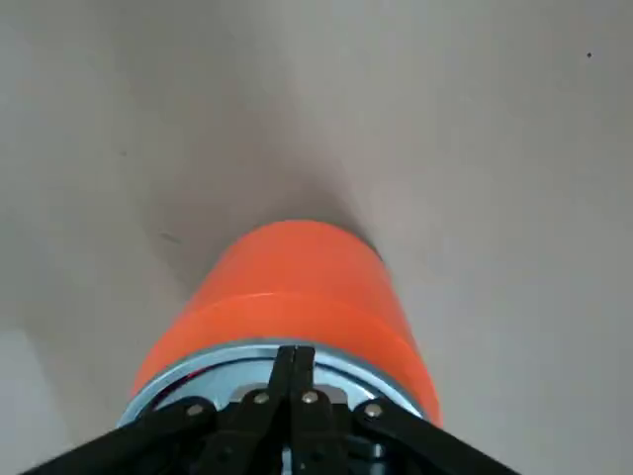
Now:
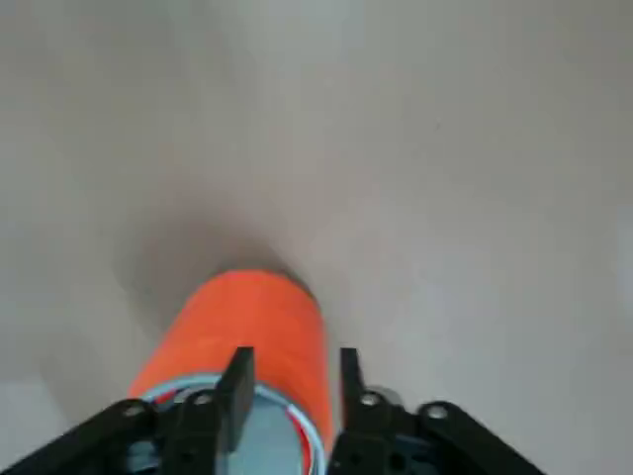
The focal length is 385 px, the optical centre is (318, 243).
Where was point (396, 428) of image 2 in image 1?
on the gripper
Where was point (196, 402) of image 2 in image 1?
on the gripper
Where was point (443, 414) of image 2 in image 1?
on the gripper
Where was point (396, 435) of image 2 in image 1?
on the gripper
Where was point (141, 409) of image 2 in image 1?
on the gripper
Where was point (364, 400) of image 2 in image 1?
on the gripper
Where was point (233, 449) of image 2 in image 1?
on the gripper
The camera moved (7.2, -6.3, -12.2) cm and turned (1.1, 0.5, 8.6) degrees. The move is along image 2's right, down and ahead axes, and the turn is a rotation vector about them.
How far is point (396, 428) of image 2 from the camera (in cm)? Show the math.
Same point in image 1: it moves with the camera, so can't triangulate
Depth ≈ 9.9 cm
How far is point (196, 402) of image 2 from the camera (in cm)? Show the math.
Same point in image 1: it moves with the camera, so can't triangulate
Depth ≈ 10.7 cm
